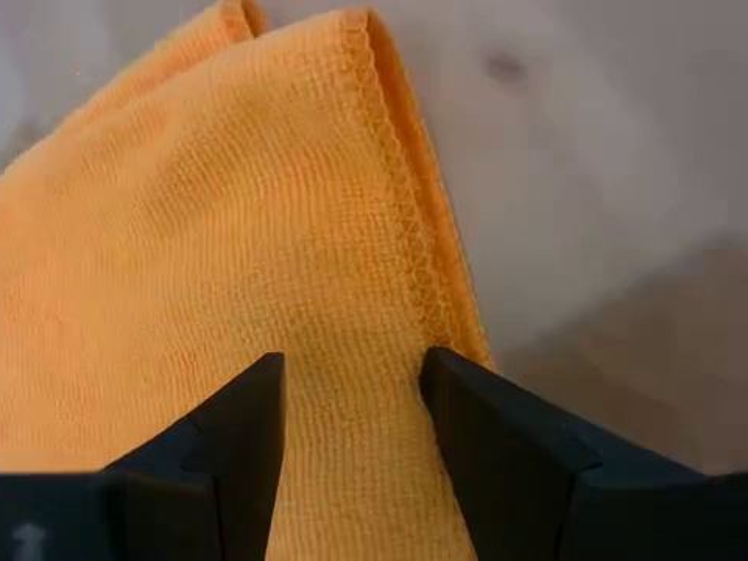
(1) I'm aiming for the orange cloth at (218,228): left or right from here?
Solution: Left.
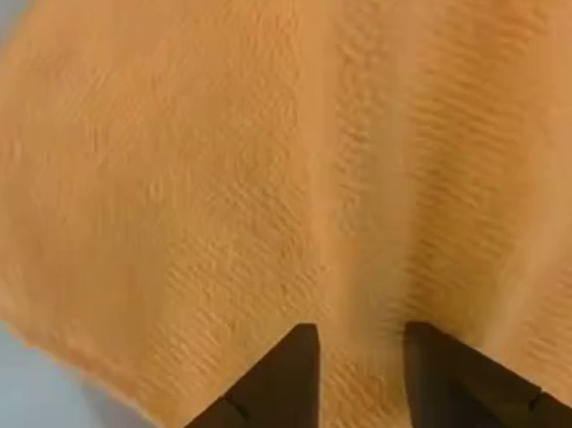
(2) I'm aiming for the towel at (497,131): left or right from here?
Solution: Right.
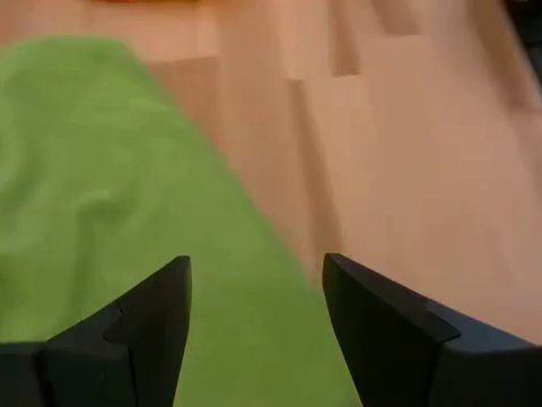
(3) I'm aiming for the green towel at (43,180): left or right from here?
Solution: Left.
